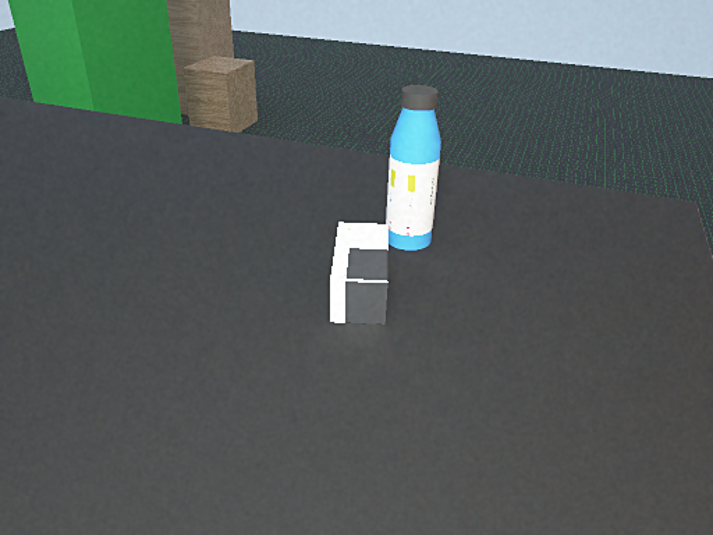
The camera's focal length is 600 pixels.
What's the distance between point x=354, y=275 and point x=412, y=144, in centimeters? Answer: 13.2 centimetres
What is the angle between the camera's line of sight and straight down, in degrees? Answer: 58°
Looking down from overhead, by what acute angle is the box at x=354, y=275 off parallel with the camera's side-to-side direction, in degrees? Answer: 88°
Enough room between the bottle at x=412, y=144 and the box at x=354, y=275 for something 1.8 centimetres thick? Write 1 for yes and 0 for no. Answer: 1
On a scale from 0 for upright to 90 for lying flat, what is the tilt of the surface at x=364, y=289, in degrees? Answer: 1°
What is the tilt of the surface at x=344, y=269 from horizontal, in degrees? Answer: 0°
